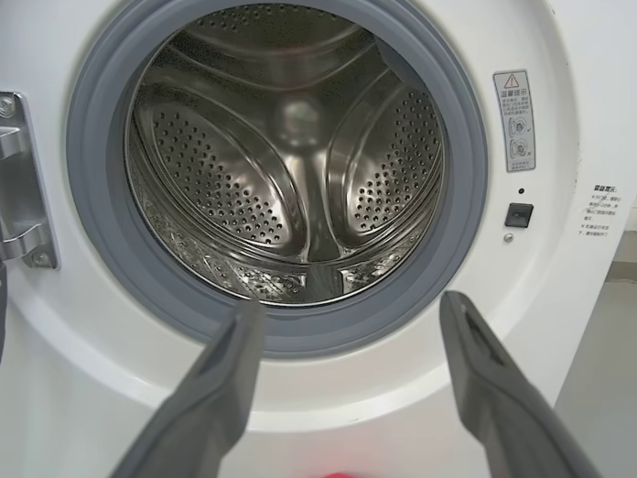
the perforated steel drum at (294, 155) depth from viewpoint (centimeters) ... 64.6
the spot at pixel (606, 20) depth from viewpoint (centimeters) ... 27.6
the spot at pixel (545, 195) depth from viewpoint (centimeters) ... 34.6
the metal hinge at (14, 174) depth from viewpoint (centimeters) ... 31.7
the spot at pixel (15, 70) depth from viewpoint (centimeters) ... 29.8
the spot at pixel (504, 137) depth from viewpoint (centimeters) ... 32.6
